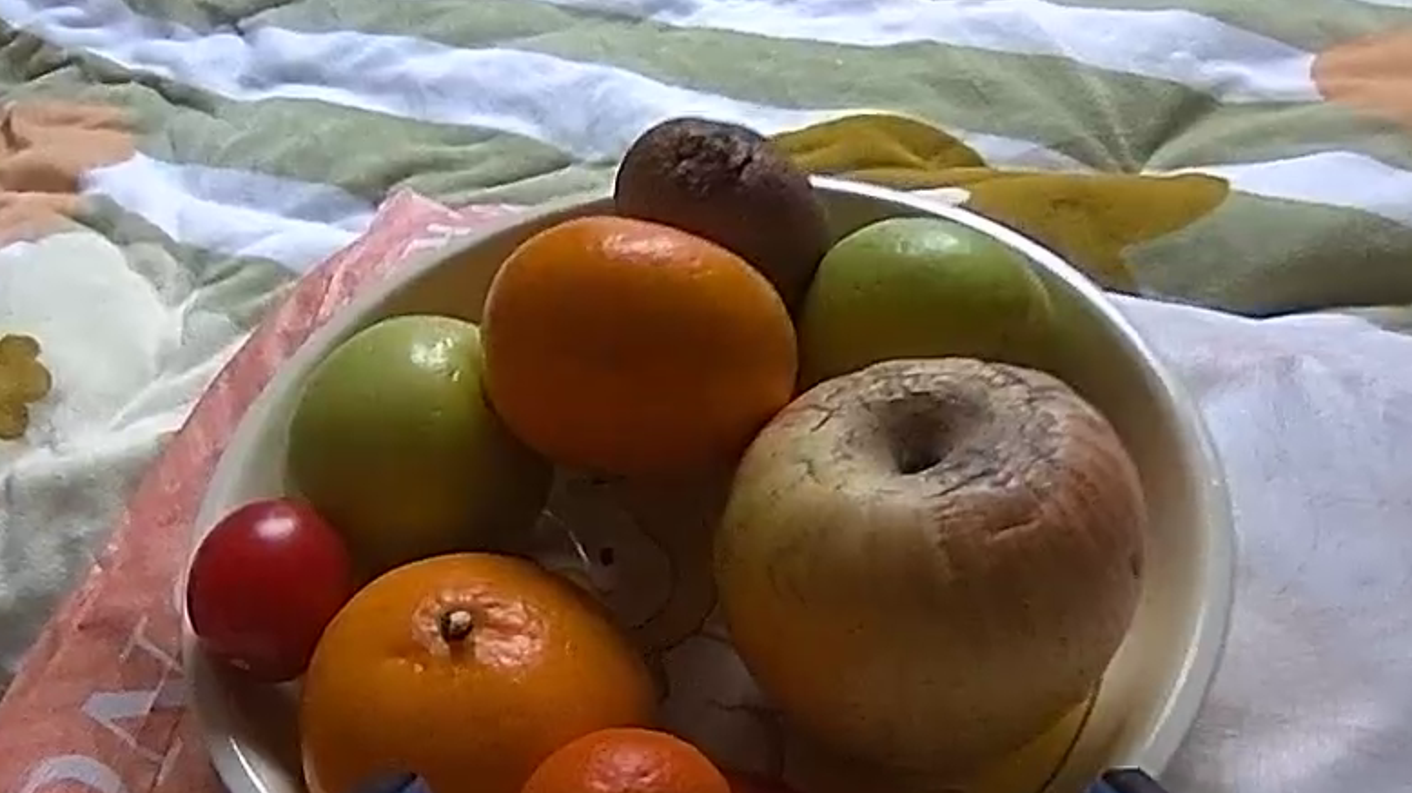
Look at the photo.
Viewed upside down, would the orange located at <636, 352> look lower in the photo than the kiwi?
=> no
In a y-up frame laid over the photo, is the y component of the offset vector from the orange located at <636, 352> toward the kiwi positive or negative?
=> positive
